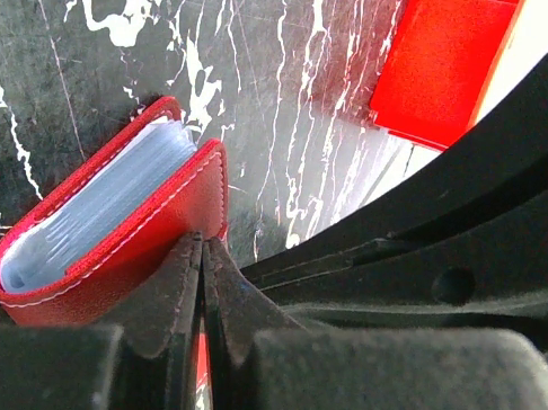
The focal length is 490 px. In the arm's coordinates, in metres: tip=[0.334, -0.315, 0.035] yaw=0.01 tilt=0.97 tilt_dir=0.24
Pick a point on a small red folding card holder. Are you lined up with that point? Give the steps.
Small red folding card holder: pixel (184, 208)
Where the gripper would land if lowered straight down: (198, 242)
Gap right in the image ~ -0.008 m
Gap up in the image ~ 0.019 m
Image right, in the arm's axes = (cos(yaw), sin(yaw)) = (cos(0.01), sin(0.01)) = (1.000, 0.010)
Image up, in the arm's axes = (-sin(yaw), cos(yaw)) = (-0.010, 1.000)
Move = gap right * image right + gap up * image up = -0.008 * (1.000, 0.010) + 0.019 * (-0.010, 1.000) = (-0.008, 0.019) m
Target = tip + move = (0.334, -0.315) + (-0.008, 0.019) = (0.326, -0.296) m
Distance to move = sqrt((-0.008)**2 + 0.019**2) = 0.021 m
Lined up (within 0.02 m)? 0.021 >= 0.02, so no
